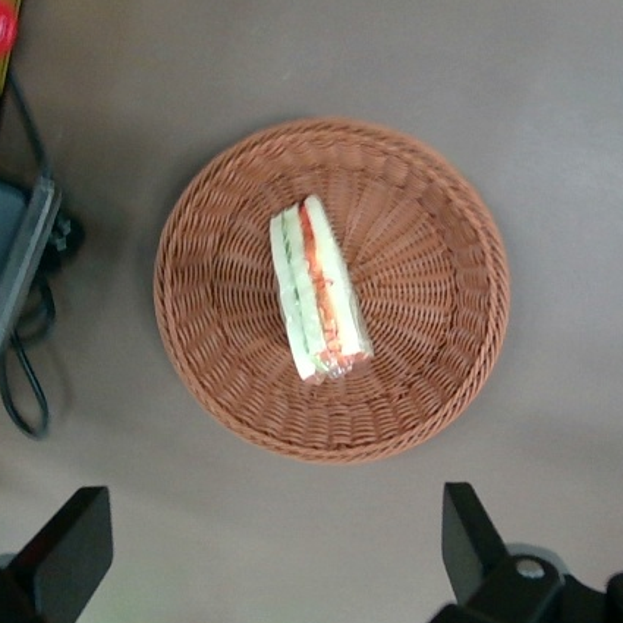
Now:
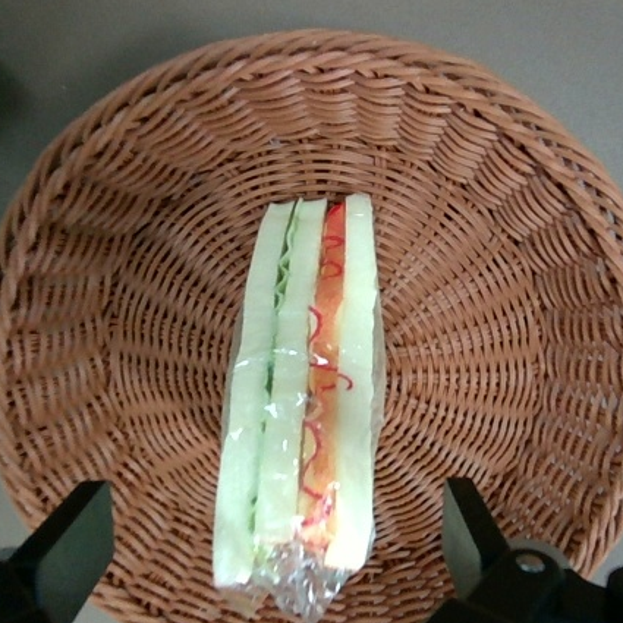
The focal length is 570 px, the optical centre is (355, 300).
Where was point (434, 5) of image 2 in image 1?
[312, 85]
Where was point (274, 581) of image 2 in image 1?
[325, 369]
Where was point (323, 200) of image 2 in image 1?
[295, 205]
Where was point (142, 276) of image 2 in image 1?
[224, 279]
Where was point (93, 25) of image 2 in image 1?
[152, 166]
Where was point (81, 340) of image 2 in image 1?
[207, 323]
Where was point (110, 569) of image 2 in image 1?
[265, 429]
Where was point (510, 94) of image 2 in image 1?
[355, 124]
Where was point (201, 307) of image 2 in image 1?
[258, 283]
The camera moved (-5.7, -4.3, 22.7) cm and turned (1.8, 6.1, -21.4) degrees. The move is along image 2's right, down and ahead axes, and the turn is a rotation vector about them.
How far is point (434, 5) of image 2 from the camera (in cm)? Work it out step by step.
In image 1: (312, 85)
Lens distortion: small
Without the rotation = (312, 85) rotated by (-1.8, -6.1, 21.4) degrees = (331, 92)
Disparity in x = 331 - 434 = -103 px
Pixels from centre = 331 - 355 = -24 px
Depth = (focal length * move right - pixels from centre * move ahead) / disparity = (570 * (-5.7) - (-24) * 22.7) / (-103) = (-3249 - (-544.8)) / (-103) = -2704.2 / (-103) = 26.3 cm
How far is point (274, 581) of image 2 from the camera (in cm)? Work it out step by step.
In image 1: (325, 369)
Lens distortion: small
Without the rotation = (325, 369) rotated by (-1.8, -6.1, 21.4) degrees = (238, 361)
Disparity in y = 361 - 581 = -220 px
Pixels from centre = 361 - 300 = 61 px
Depth = (focal length * move down - pixels from centre * move ahead) / disparity = (570 * (-4.3) - 61 * 22.7) / (-220) = (-2451 - 1384.7) / (-220) = -3835.7 / (-220) = 17.4 cm
